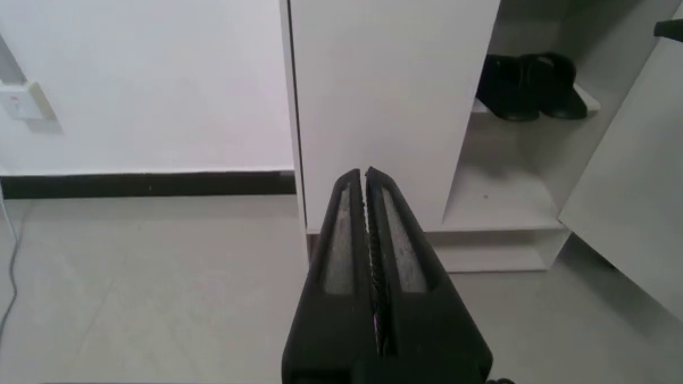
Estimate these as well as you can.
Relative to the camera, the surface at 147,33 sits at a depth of 57.9 centimetres.
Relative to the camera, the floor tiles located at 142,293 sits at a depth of 61.5 centimetres.
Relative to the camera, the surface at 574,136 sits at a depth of 56.0 centimetres.
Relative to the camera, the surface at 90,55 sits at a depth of 59.1 centimetres.
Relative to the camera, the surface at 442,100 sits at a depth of 43.7 centimetres.
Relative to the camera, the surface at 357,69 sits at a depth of 40.4 centimetres.
